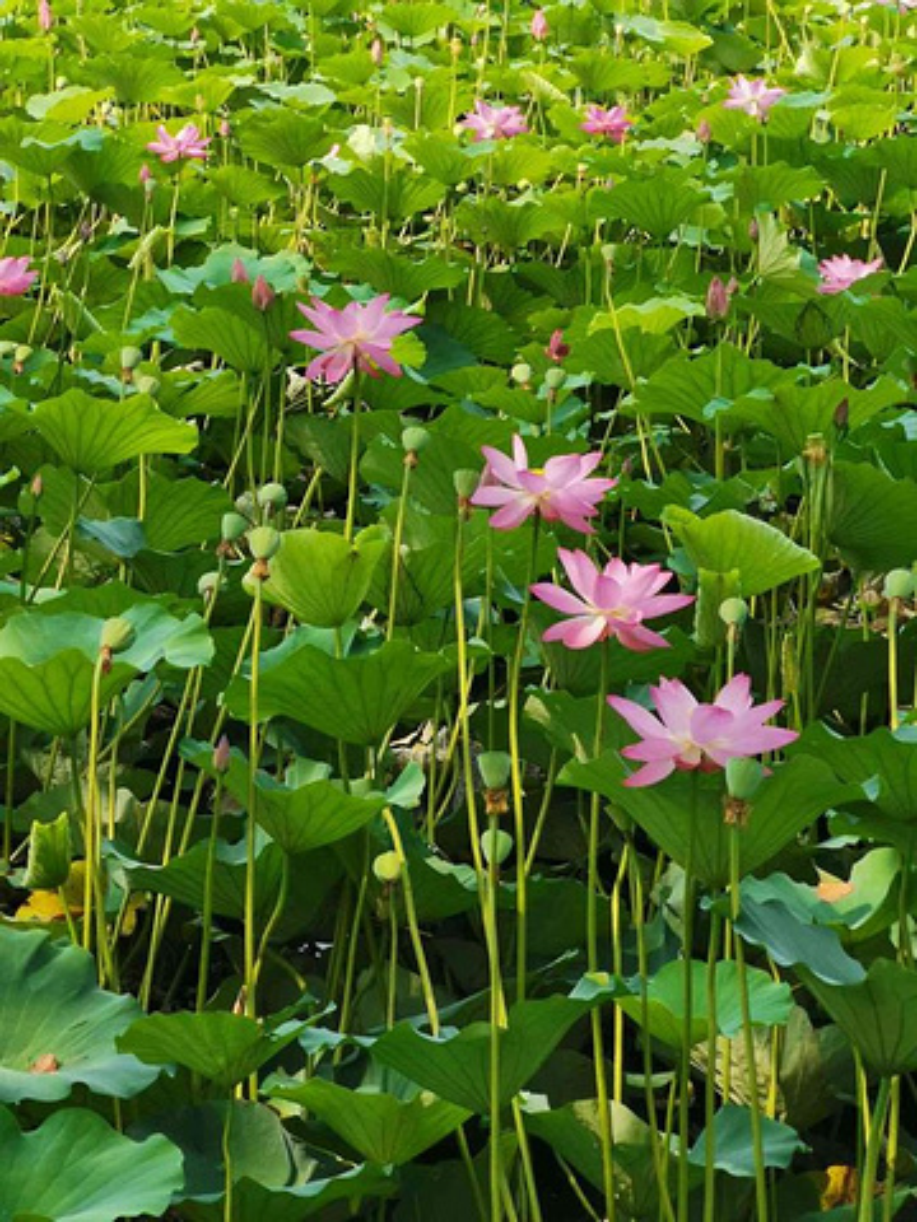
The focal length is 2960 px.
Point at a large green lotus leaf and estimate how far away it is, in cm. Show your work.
Location: (706, 810)
Endpoints: (559, 780), (844, 798)
Size in the image = √((844 − 559)² + (798 − 780)²) = 286 px
Real size ≈ 36.3 cm
Depth = focal length × real size ÷ size in the image = 2960 × 36.3 ÷ 286 = 375.7 cm
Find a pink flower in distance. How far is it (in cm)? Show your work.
Location: (696, 729)
Endpoints: (622, 749), (793, 731)
Size in the image = √((793 − 622)² + (749 − 731)²) = 172 px
Real size ≈ 20.9 cm
Depth = focal length × real size ÷ size in the image = 2960 × 20.9 ÷ 172 = 359.7 cm
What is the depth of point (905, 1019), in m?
3.653
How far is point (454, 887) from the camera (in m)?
4.266
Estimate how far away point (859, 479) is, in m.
4.883
